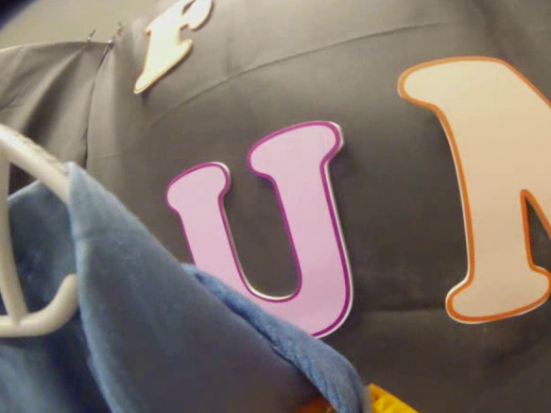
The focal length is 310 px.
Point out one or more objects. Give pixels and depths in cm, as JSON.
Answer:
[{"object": "blue garment", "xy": [168, 360], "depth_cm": 8.3}]

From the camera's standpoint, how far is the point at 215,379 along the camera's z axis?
9.0 centimetres

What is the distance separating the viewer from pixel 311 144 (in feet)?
1.038

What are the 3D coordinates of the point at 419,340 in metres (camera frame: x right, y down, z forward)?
(0.153, 0.164, 0.270)

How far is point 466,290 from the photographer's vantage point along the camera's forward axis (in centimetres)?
22.8

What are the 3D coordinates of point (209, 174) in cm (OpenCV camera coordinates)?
(-9.2, -5.2, 41.3)

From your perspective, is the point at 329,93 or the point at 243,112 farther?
the point at 243,112

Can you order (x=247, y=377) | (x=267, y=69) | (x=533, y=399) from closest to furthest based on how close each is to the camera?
(x=247, y=377)
(x=533, y=399)
(x=267, y=69)

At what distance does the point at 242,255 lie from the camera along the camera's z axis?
0.391 metres

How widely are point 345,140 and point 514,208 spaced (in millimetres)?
185

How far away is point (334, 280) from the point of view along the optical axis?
31.7 centimetres

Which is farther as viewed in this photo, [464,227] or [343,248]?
[343,248]

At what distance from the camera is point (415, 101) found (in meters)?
0.249

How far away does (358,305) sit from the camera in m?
0.305

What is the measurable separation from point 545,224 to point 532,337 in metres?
0.147

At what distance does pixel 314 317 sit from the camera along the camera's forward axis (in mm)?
333

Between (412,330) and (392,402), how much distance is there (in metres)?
0.216

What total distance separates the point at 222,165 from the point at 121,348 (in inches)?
13.51
